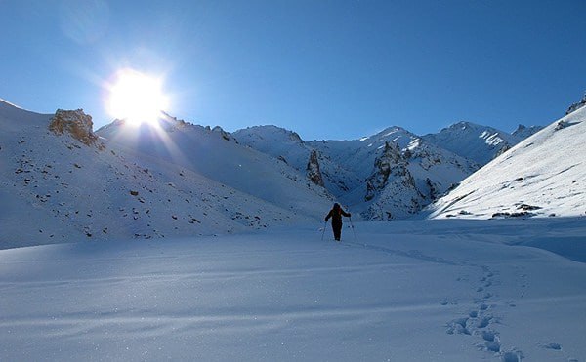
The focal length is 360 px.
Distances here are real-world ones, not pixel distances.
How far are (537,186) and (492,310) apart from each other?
3909 centimetres

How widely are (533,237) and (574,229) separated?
7.75ft

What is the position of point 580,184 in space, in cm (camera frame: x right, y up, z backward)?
(2383, -32, -2941)

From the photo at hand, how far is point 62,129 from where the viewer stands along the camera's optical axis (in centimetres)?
3397

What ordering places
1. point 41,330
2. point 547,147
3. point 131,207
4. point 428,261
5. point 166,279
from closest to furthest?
point 41,330 < point 166,279 < point 428,261 < point 131,207 < point 547,147

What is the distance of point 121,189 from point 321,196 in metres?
49.9

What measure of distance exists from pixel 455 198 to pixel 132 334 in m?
59.9

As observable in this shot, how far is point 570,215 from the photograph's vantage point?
19719mm

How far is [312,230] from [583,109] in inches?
2827

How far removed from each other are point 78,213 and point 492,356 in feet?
84.1

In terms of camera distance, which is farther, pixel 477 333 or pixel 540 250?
pixel 540 250

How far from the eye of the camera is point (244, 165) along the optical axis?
227 ft

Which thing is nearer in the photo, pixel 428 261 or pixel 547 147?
pixel 428 261

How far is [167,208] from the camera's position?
28703 mm

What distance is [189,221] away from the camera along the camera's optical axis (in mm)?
28469

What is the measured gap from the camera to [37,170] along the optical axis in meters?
25.6

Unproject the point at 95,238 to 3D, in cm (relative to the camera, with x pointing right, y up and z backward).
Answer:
(-1224, -357, -2197)

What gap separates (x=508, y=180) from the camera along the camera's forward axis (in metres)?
47.8

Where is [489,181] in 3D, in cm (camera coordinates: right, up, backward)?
(3000, -15, -5412)

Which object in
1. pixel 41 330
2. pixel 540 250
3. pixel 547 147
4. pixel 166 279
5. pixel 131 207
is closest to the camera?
pixel 41 330

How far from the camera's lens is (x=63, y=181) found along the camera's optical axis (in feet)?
84.5

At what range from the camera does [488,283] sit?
660cm

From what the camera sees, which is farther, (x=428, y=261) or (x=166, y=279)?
(x=428, y=261)
